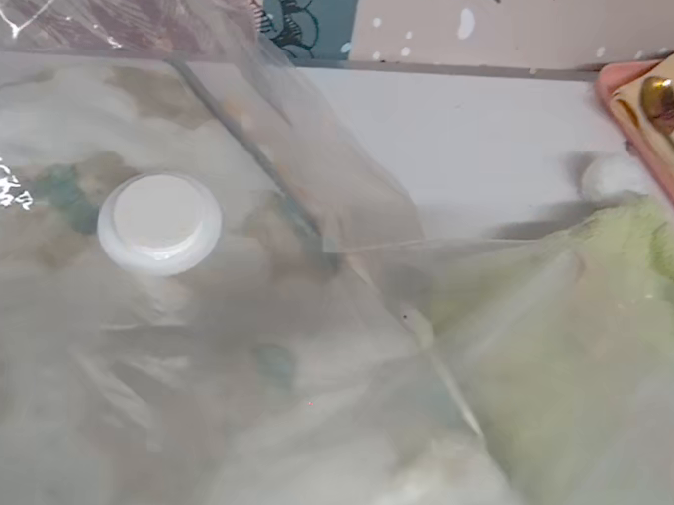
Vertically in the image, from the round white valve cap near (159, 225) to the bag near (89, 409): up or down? down
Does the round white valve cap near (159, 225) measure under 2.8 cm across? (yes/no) no
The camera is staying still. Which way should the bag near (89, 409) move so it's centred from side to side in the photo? right
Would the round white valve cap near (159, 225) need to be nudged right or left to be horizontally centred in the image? right
